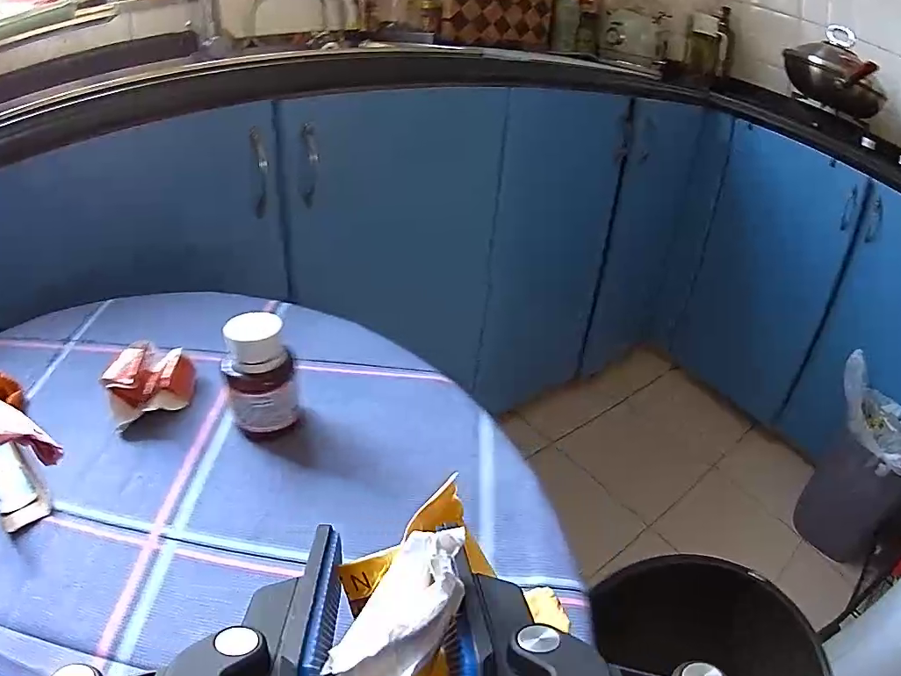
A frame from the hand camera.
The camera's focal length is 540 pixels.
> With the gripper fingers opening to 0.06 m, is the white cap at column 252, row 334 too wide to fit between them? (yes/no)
No
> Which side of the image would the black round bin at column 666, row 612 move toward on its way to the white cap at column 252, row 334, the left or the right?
Left
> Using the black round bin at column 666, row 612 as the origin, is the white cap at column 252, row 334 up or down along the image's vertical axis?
Up
